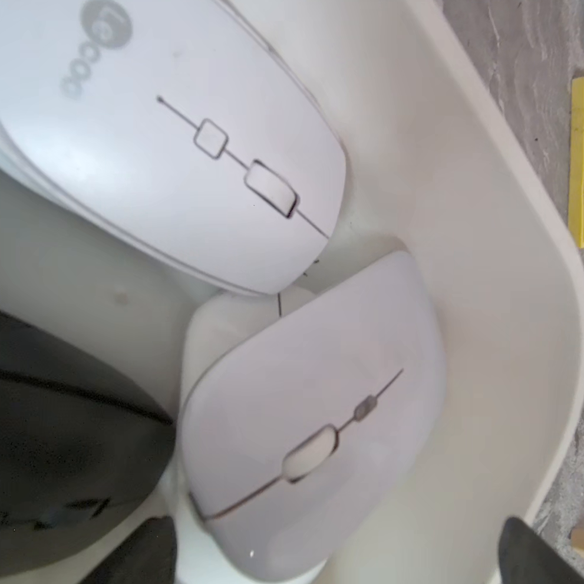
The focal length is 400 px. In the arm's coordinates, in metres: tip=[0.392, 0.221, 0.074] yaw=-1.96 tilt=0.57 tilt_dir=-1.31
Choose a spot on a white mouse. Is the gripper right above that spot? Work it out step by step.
White mouse: pixel (137, 129)
Where the gripper would land: (331, 526)
Gap right in the image ~ -0.039 m
Gap up in the image ~ 0.089 m
Image right, in the arm's axes = (cos(yaw), sin(yaw)) = (cos(-1.96), sin(-1.96)) = (-0.379, -0.925)
Image up, in the arm's axes = (-sin(yaw), cos(yaw)) = (0.925, -0.379)
Move = gap right * image right + gap up * image up = -0.039 * (-0.379, -0.925) + 0.089 * (0.925, -0.379) = (0.097, 0.002) m
Target = tip + move = (0.392, 0.221) + (0.097, 0.002) = (0.489, 0.223) m
Distance to move = sqrt(0.097**2 + 0.002**2) = 0.097 m
Lined up (within 0.02 m)? 0.097 >= 0.02, so no
